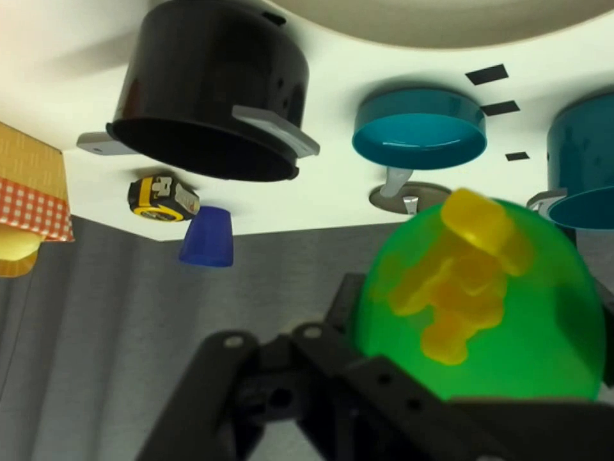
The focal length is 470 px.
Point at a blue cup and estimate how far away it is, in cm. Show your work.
Pixel: (205, 251)
Endpoints: (205, 265), (213, 206)
Size in the image = sqrt((213 - 205)^2 + (265 - 206)^2) = 60 px
True size ≈ 7.7 cm
Distance from the camera = focal length * true size / size in the image = 470 * 7.7 / 60 = 60.3 cm
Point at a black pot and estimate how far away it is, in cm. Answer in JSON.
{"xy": [213, 91], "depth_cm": 24.6}
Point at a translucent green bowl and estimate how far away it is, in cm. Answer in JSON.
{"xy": [538, 356], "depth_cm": 15.4}
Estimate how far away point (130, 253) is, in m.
1.126
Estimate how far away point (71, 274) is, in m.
1.157
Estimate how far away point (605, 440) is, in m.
0.084
